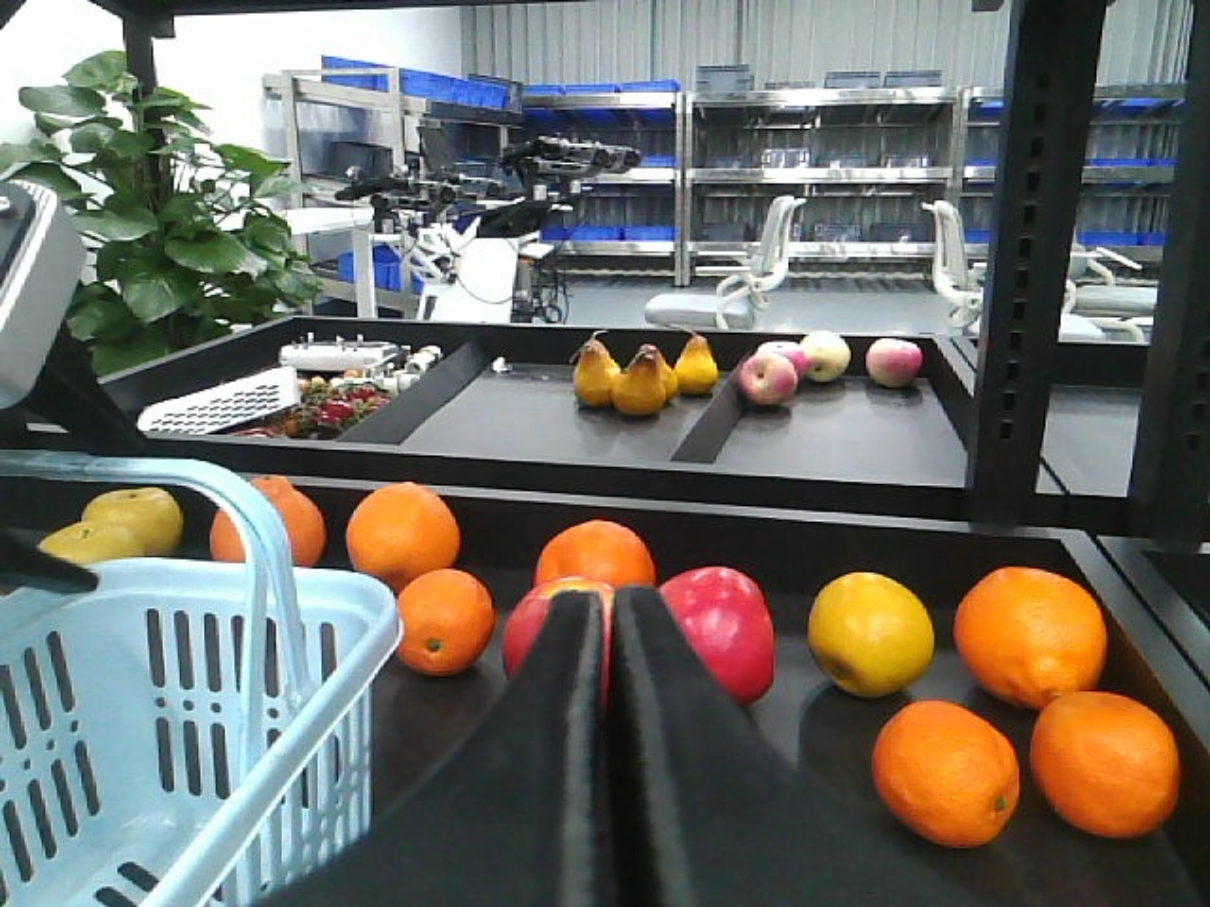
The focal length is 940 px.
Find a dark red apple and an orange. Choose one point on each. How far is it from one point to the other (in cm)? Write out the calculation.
Dark red apple: at (715, 603), depth: about 59.9 cm
Orange: at (948, 775), depth: about 48.3 cm
Offset in the image plane: about 12.3 cm
Depth offset = 59.9 - 48.3 = 11.6 cm
Total distance = sqrt(offset in the image plane^2 + depth offset^2) = sqrt(12.3^2 + 11.6^2) = 16.9 cm
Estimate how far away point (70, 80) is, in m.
2.145
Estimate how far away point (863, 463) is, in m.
1.107
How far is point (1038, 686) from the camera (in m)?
0.594
